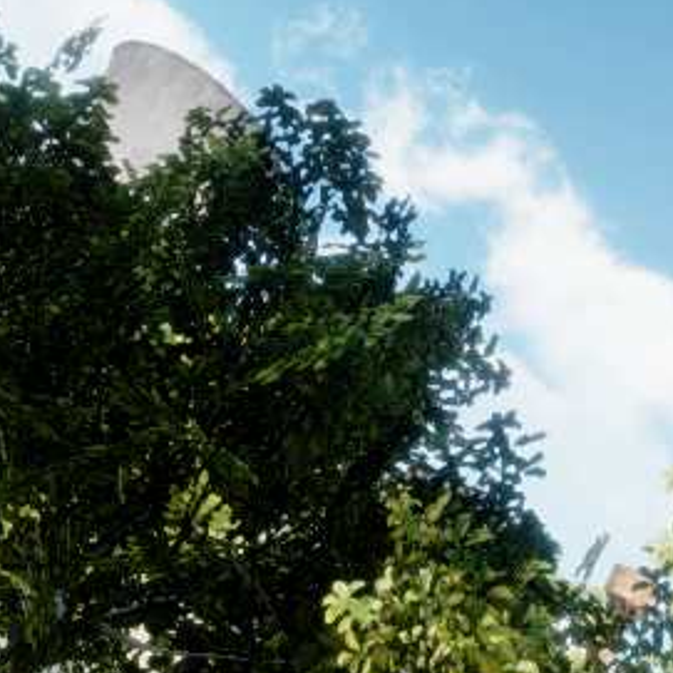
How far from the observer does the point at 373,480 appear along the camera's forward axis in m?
7.34

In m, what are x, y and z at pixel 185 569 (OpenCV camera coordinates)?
(-1.38, 2.07, 7.42)

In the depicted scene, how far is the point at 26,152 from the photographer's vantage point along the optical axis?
7.30m

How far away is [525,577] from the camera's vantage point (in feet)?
51.2

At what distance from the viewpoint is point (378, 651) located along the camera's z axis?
5.27m

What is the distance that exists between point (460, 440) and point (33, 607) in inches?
211

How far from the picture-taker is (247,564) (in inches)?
306

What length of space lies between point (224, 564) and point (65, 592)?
1567 millimetres

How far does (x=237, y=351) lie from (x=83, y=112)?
2.92 m

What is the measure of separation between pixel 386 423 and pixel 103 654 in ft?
14.2

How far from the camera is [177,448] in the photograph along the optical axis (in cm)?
781

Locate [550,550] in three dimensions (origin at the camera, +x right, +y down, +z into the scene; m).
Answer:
(4.40, 4.30, 16.92)

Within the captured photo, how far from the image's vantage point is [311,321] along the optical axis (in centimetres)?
861

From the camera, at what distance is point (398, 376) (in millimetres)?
8652

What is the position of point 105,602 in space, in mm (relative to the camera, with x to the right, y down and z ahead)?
(-2462, 2772, 8724)

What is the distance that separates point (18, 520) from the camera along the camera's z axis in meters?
7.64
